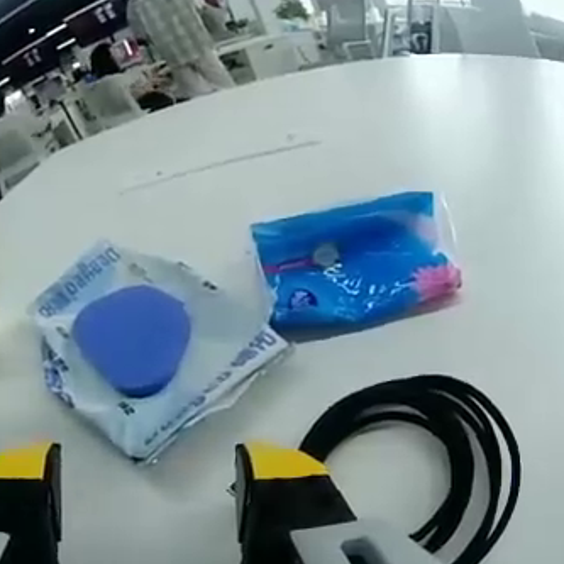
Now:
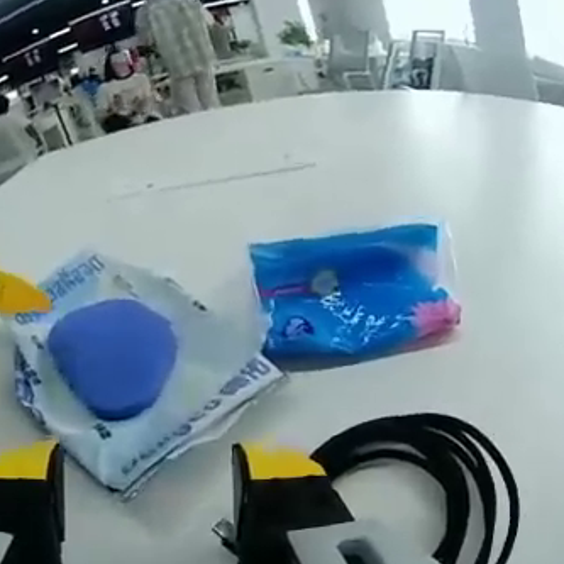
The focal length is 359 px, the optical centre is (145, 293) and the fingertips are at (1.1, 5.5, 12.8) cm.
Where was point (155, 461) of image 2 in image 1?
[173, 430]
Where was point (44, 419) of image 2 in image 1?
[73, 401]
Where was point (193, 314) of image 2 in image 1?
[204, 293]
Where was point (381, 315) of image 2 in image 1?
[382, 283]
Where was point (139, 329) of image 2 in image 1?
[155, 312]
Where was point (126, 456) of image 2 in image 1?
[148, 428]
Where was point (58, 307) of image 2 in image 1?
[80, 298]
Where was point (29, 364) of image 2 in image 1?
[56, 354]
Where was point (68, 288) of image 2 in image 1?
[87, 279]
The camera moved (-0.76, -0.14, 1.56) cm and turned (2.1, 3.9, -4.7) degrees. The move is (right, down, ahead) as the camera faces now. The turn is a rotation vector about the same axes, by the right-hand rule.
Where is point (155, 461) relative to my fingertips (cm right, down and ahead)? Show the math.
Match in image 1: (173, 430)
Lens distortion: large, but it has little effect on this depth
Without the rotation = (173, 430) rotated by (-2.1, -3.9, 4.7) degrees = (137, 446)
Parallax in x = 137 - 155 = -18 px
Pixels from centre = 137 - 145 = -8 px
Depth = (focal length * move right - pixels from centre * move ahead) / parallax = (359 * (-0.76) - (-8) * 1.56) / (-18) = (-272.84 - (-12.48)) / (-18) = -260.36 / (-18) = 14.5 cm
Right of the camera: about 0.4 cm
Down from the camera: about 7.4 cm
Offset = (right, down, depth) - fingertips = (0.4, 7.4, 14.5) - (1.1, 5.5, 12.8) = (-0.7, 1.9, 1.7) cm
Between the fingers? no
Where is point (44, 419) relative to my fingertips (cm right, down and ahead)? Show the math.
Match in image 1: (73, 401)
Lens distortion: too large to triangulate
Estimated depth: about 19.9 cm
Right of the camera: about -6.0 cm
Down from the camera: about 7.5 cm
Offset = (right, down, depth) - fingertips = (-6.0, 7.5, 19.9) - (1.1, 5.5, 12.8) = (-7.1, 2.0, 7.1) cm
Between the fingers? no
